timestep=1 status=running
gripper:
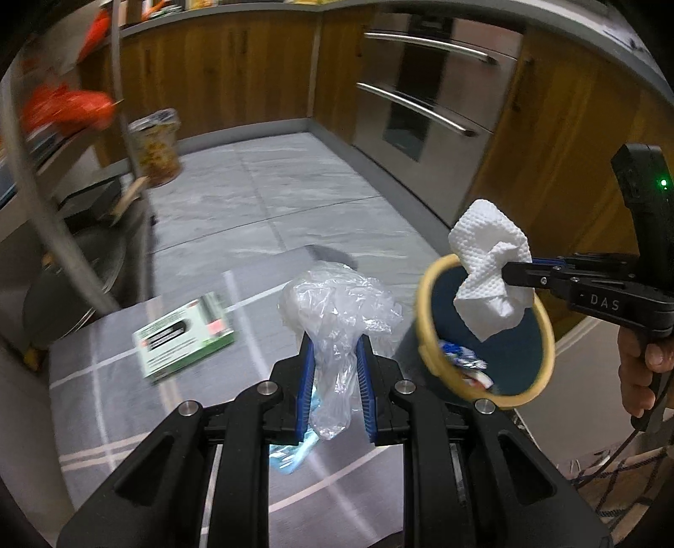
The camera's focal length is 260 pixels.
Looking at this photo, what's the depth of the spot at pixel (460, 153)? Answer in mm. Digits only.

571

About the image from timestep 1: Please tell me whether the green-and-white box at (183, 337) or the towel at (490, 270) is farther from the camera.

green-and-white box

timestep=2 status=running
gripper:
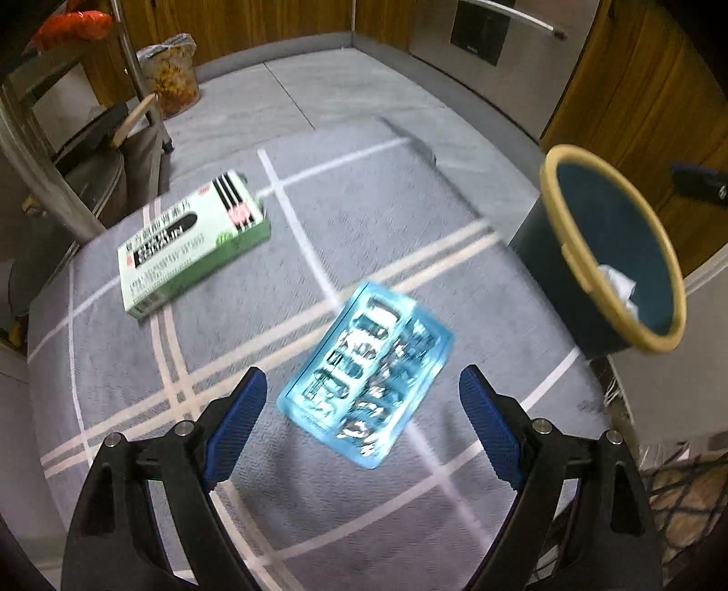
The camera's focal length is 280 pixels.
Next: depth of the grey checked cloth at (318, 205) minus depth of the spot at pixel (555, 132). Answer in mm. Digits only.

-215

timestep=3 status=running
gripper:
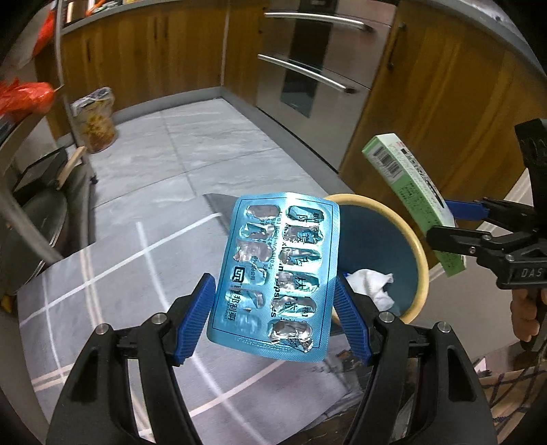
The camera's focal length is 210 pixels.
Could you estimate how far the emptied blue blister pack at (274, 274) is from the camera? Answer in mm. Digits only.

111

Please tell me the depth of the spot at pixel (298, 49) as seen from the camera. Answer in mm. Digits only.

564

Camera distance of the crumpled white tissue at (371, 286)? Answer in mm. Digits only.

349

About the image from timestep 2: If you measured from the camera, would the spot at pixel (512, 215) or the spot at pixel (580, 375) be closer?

spot at pixel (580, 375)

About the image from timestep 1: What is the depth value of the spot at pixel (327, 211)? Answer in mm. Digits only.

865

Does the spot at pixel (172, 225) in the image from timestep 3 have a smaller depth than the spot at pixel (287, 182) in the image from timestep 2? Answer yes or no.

no

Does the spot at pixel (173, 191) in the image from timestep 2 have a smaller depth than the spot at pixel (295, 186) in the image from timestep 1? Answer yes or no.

yes

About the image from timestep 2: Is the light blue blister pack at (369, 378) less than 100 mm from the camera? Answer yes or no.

no

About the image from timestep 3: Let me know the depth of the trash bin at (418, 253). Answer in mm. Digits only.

327

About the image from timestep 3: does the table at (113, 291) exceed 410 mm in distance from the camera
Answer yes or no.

no

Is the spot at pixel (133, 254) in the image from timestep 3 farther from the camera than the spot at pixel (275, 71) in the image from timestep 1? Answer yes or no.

no

